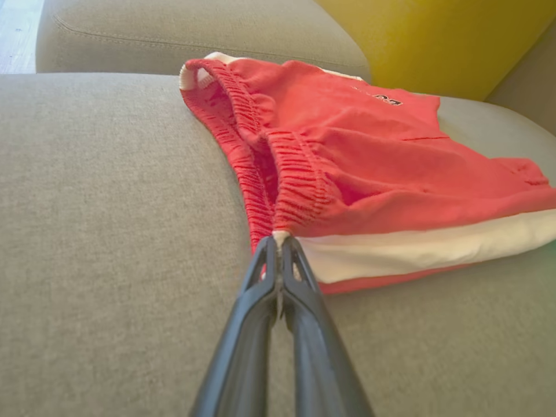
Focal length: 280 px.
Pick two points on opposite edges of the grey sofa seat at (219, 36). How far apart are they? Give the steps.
Physical span ≈ 52.6 cm
Edges: (39, 32), (352, 40)
Span in pixels = √((352 − 39)² + (40 − 32)²) = 313 px
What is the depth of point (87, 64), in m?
0.355
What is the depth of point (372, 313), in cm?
15.0
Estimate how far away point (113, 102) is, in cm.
20.5
